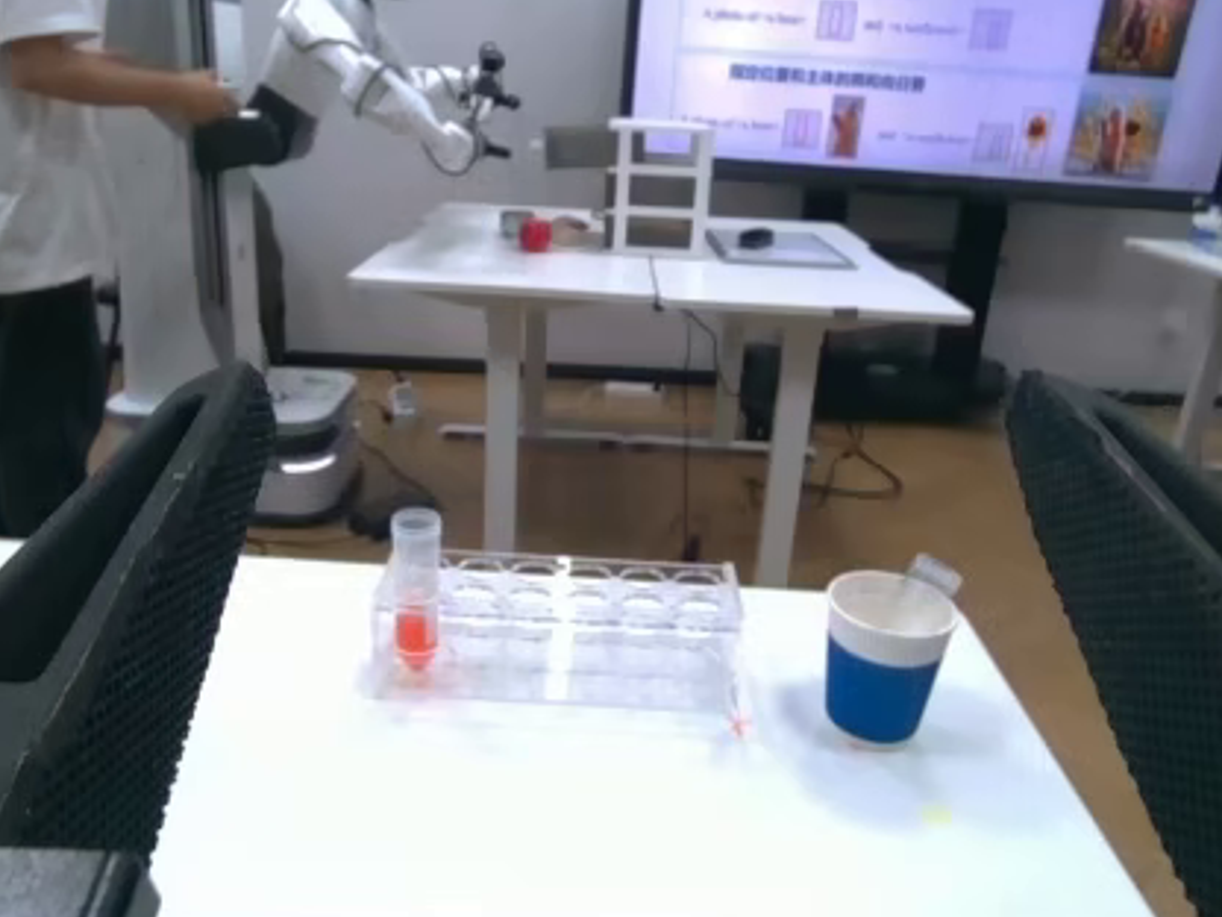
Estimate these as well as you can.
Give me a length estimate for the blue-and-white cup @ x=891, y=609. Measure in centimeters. approx. 10.5 centimeters
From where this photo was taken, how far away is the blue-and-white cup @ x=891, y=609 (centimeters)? approx. 60.1 centimeters
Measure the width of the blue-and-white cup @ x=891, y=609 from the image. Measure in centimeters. approx. 6.4 centimeters
